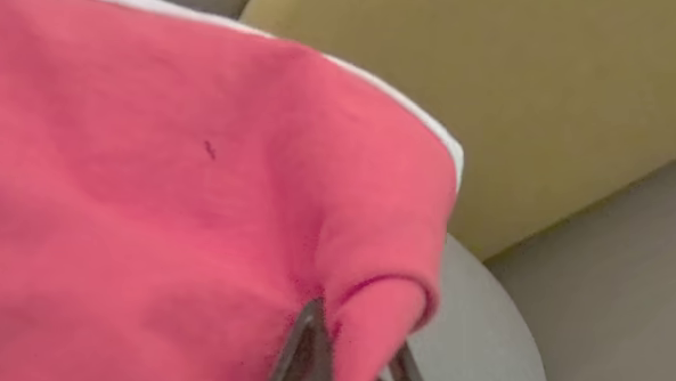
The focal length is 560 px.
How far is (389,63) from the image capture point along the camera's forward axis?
1.279ft

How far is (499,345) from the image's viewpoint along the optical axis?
381 millimetres

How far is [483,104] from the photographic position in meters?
0.393

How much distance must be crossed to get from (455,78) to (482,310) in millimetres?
161

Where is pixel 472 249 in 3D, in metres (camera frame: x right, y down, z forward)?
(0.118, 0.052, 0.491)

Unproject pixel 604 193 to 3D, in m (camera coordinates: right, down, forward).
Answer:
(0.203, 0.003, 0.430)

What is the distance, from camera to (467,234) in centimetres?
48.2

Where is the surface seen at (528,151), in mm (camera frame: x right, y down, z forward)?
(137, -28, 411)

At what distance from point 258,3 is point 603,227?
0.339 meters

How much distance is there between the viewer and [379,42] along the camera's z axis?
38.5cm

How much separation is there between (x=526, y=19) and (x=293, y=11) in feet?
0.514

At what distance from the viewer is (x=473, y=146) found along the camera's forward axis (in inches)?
16.42

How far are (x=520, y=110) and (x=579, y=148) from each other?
2.13 inches

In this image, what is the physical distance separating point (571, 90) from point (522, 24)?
5.6cm

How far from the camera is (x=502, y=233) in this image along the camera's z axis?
1.550 ft

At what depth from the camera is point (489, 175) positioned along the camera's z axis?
1.420 feet

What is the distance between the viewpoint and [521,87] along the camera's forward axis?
1.244 ft
